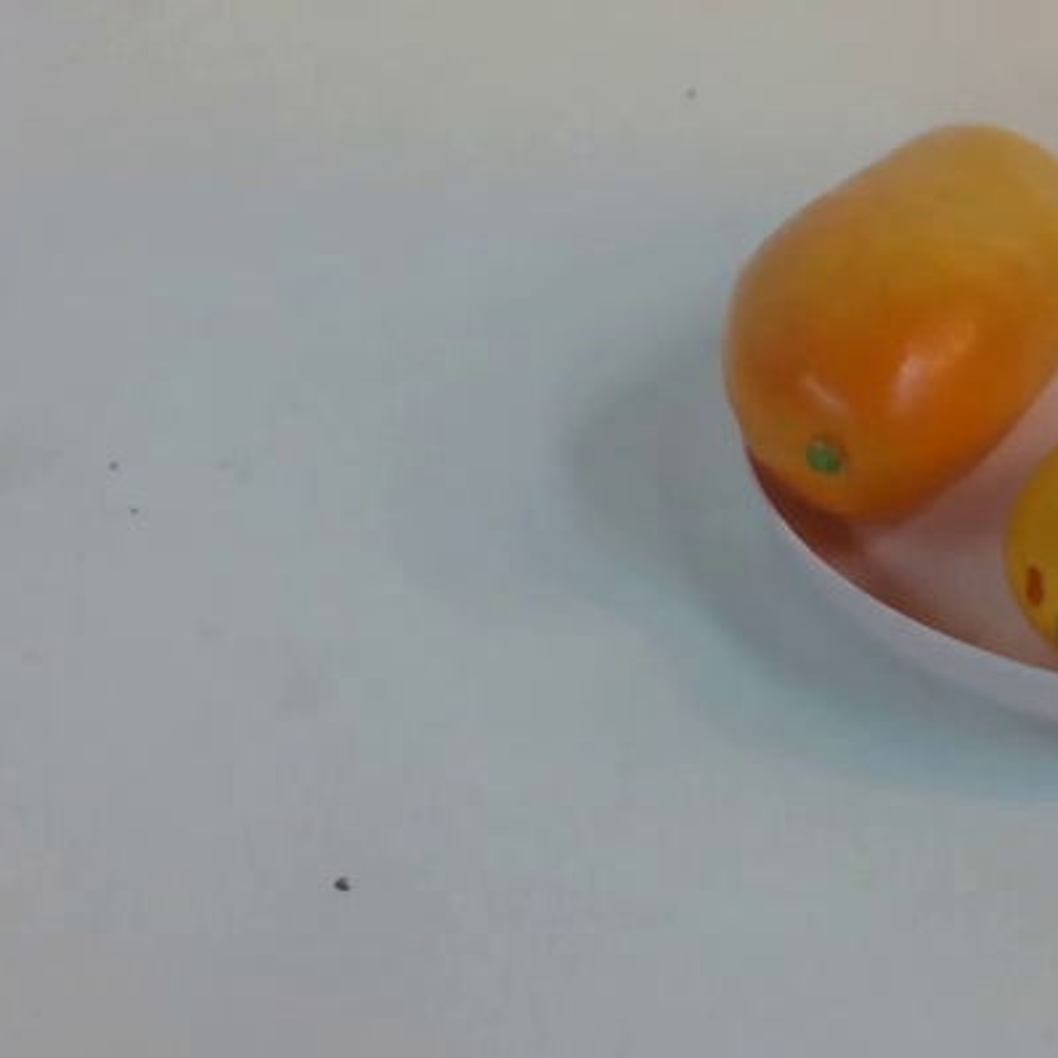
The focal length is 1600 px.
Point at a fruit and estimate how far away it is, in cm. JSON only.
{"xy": [902, 319], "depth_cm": 30.0}
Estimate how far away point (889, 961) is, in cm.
25.8
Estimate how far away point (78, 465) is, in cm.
39.6
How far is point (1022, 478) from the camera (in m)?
0.346
